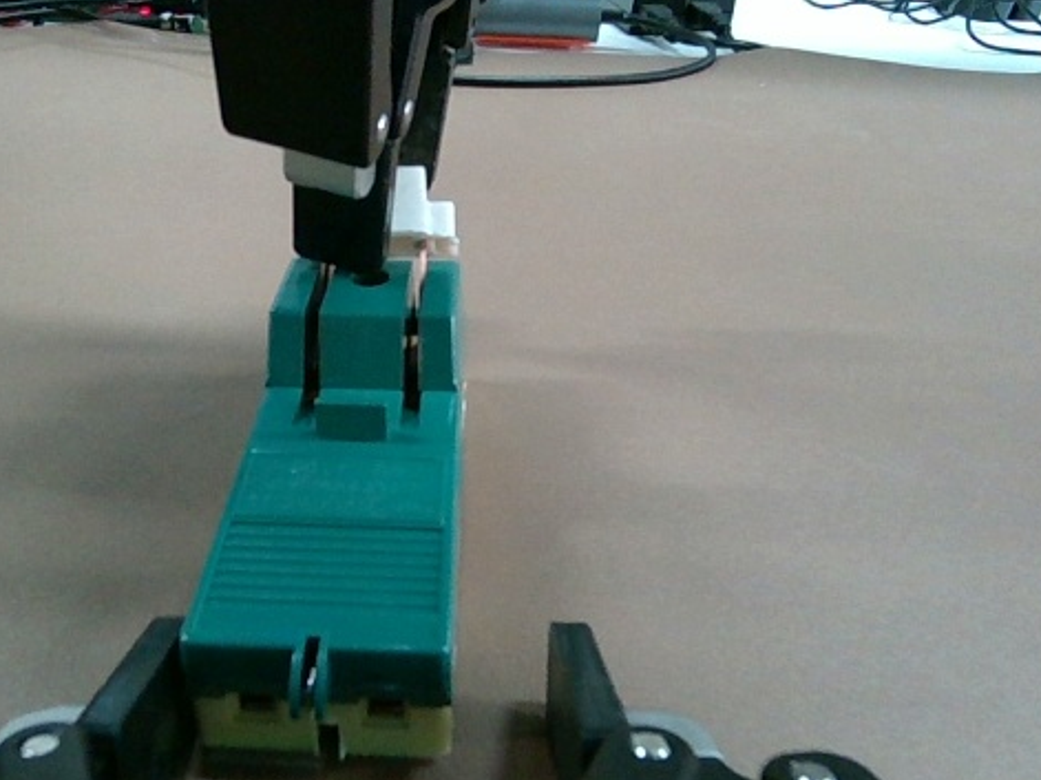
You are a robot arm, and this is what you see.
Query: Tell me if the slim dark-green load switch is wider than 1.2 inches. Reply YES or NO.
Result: YES
